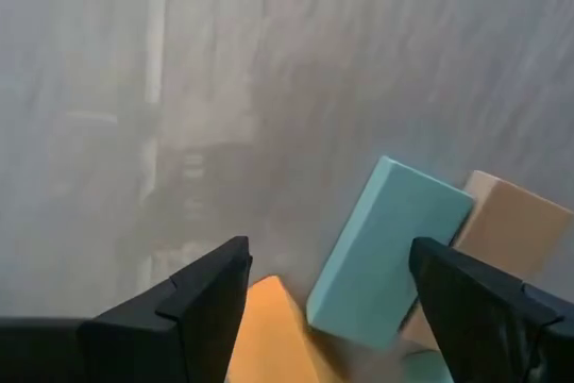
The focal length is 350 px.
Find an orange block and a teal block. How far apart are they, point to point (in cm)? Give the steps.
Orange block: at (279, 356), depth ~ 10.7 cm
Teal block: at (410, 206), depth ~ 9.9 cm
Offset in the image plane ~ 6.0 cm
Depth offset = 10.7 - 9.9 = 0.8 cm
Distance = sqrt(offset in the image plane**2 + depth offset**2) = sqrt(6.0**2 + 0.8**2) = 6.1 cm
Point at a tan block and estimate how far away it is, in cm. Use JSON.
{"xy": [517, 223], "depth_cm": 10.1}
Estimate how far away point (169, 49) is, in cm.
10.4
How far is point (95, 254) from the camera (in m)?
0.122
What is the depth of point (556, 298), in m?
0.066
